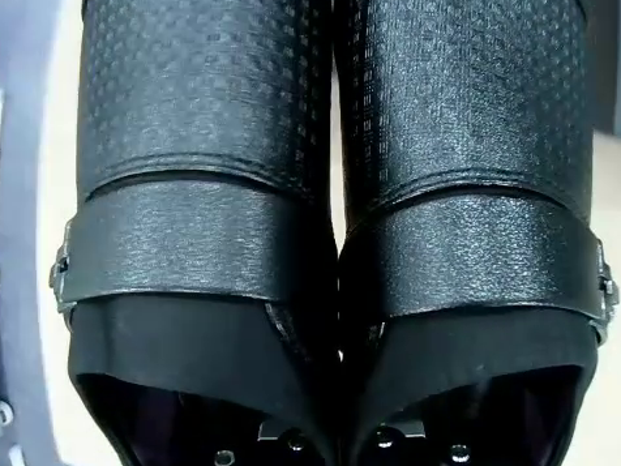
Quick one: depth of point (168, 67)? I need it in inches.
Approx. 4.1 in.
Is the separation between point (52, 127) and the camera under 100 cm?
Yep.
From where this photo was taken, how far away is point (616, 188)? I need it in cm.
Approx. 35.9 cm.
